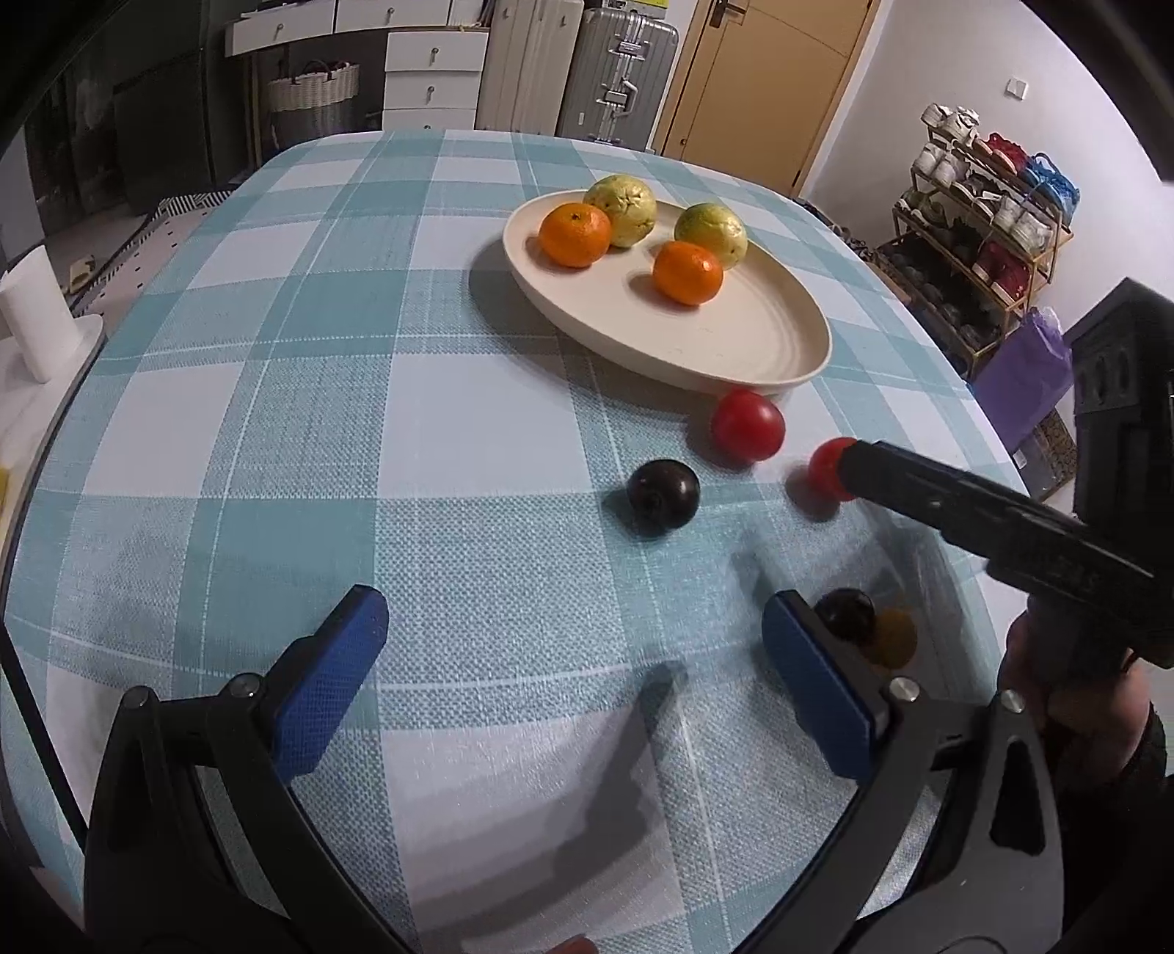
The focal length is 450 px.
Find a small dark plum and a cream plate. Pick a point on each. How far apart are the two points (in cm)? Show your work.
Small dark plum: at (662, 488), depth ≈ 16.5 cm
Cream plate: at (764, 336), depth ≈ 27.2 cm
Offset across the image ≈ 13.0 cm
Depth offset = 27.2 - 16.5 = 10.7 cm
Total distance = √(offset across the image² + depth offset²) = √(13.0² + 10.7²) = 16.8 cm
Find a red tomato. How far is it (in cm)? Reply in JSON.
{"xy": [748, 428], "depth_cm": 18.9}
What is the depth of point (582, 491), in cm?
18.1
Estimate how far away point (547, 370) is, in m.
0.22
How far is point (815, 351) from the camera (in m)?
0.25
